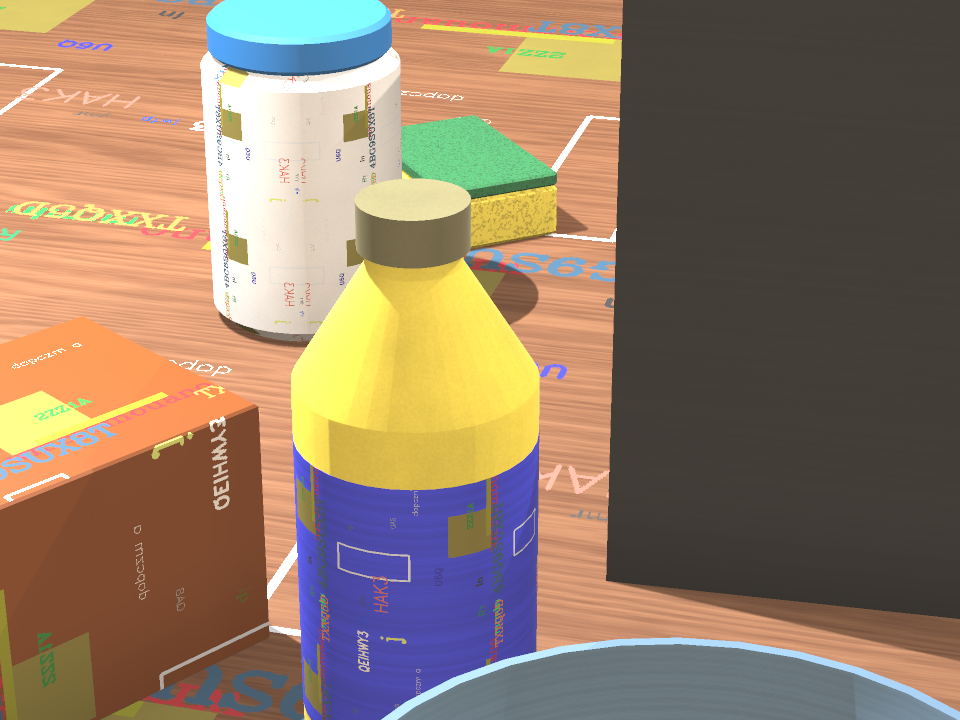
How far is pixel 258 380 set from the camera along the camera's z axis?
0.85 metres

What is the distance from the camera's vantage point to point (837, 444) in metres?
0.68

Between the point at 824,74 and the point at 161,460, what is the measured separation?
8.62 inches

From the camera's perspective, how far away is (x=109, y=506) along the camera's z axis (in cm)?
62.2

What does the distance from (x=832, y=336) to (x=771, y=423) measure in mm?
35

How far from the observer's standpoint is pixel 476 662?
23.40 inches

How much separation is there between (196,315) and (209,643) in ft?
0.86

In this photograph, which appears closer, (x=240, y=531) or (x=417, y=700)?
(x=417, y=700)

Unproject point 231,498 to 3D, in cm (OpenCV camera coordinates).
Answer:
(-7.4, 4.1, 65.5)

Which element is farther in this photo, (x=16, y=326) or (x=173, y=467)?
(x=16, y=326)

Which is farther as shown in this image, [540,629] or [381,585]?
[540,629]

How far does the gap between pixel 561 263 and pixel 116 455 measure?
0.37 metres

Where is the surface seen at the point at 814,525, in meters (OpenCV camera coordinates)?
(0.105, 0.052, 0.692)

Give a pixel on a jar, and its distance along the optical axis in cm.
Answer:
(294, 152), 84.2 cm

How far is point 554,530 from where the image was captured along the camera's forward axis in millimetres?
746

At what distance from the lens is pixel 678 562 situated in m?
0.71

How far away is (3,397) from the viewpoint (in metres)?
0.65

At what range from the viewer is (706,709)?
21.73 inches
